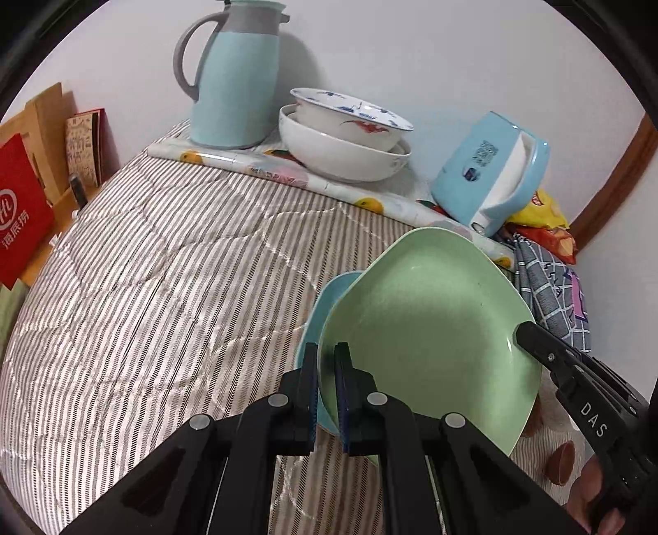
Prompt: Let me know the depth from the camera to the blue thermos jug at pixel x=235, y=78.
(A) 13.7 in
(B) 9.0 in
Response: (B) 9.0 in

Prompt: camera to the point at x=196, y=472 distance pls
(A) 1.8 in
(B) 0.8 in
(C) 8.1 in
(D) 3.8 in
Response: (A) 1.8 in

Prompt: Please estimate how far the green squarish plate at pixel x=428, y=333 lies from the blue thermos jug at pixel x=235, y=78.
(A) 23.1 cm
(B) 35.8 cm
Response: (B) 35.8 cm

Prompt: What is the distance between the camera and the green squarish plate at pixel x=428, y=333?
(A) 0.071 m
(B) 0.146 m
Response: (B) 0.146 m

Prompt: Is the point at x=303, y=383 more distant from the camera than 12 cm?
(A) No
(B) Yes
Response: (A) No

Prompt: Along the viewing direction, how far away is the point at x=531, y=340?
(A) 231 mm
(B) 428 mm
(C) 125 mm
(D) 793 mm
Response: (C) 125 mm

